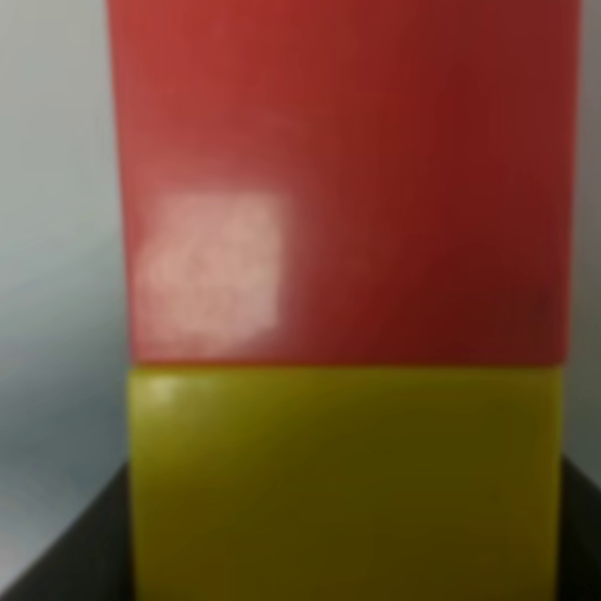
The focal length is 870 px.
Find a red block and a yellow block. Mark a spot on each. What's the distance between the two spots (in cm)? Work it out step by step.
Red block: at (341, 124), depth ≈ 8.7 cm
Yellow block: at (341, 486), depth ≈ 9.2 cm
Offset across the image ≈ 3.7 cm
Depth offset = 9.2 − 8.7 = 0.5 cm
Total distance = √(offset across the image² + depth offset²) = √(3.7² + 0.5²) = 3.7 cm
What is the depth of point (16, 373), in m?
0.126
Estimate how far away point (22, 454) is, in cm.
12.7
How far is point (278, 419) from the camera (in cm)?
9.2
